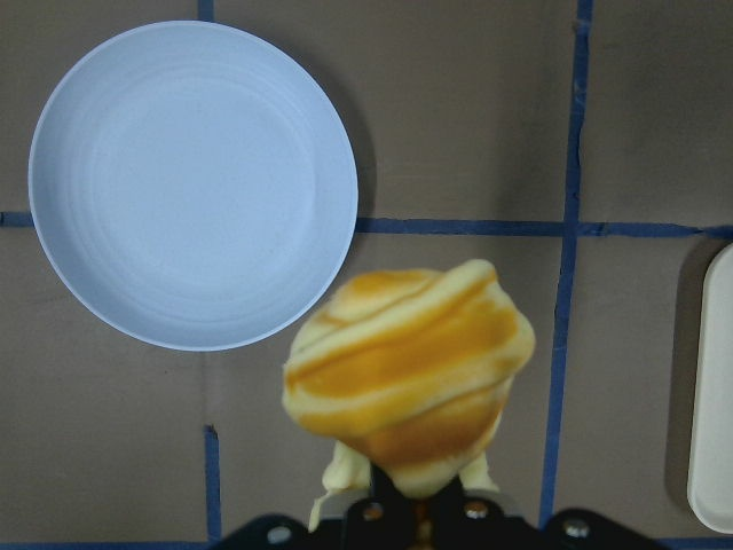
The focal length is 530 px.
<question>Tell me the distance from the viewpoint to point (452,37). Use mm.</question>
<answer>343 mm.</answer>
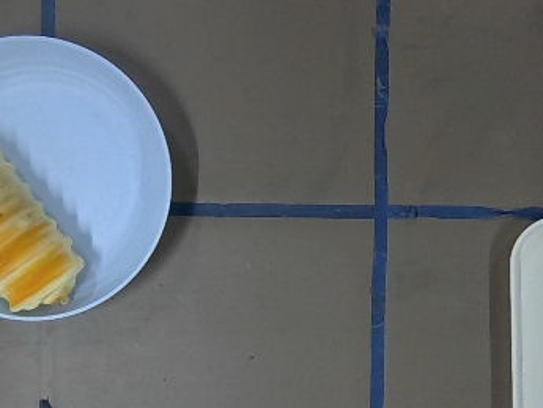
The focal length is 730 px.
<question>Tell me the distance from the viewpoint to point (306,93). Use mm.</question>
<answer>541 mm.</answer>
